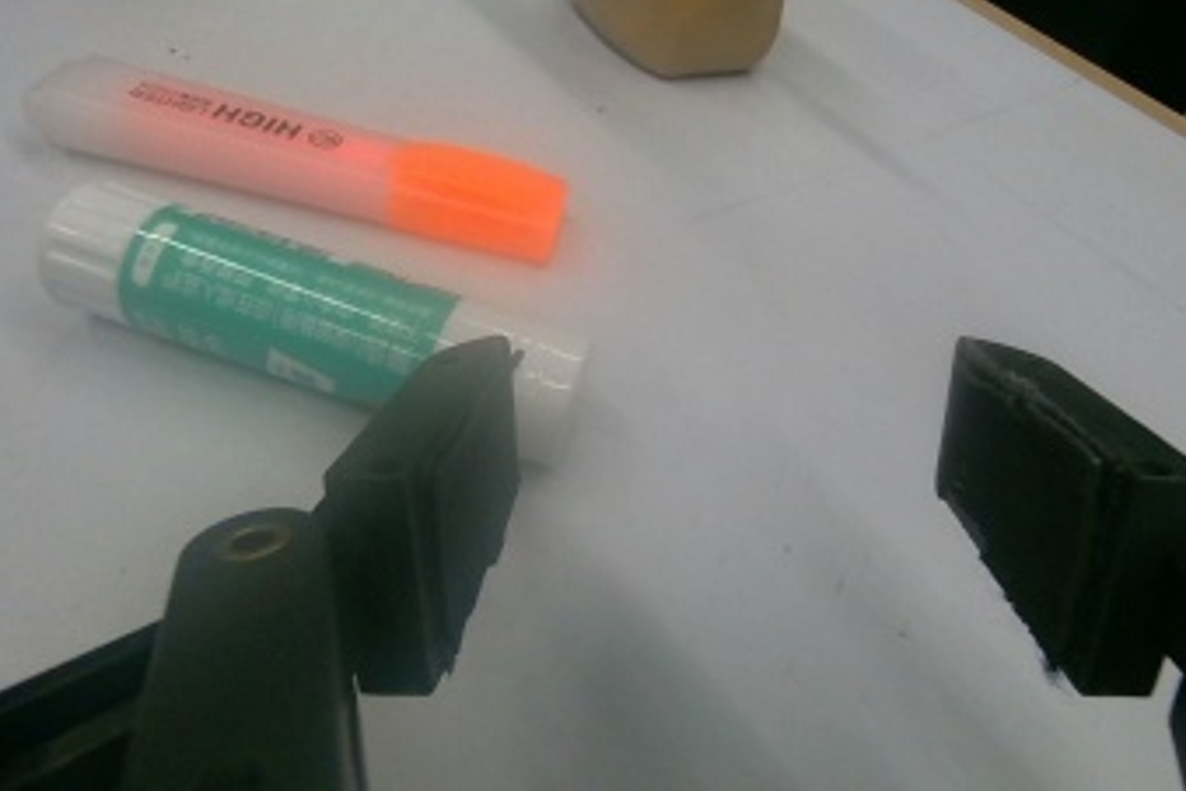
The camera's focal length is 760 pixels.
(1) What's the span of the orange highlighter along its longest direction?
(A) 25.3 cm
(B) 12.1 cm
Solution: (B) 12.1 cm
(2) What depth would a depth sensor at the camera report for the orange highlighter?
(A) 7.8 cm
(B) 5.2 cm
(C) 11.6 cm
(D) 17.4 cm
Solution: (D) 17.4 cm
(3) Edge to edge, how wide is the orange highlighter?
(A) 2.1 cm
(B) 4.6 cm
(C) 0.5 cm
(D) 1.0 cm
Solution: (A) 2.1 cm
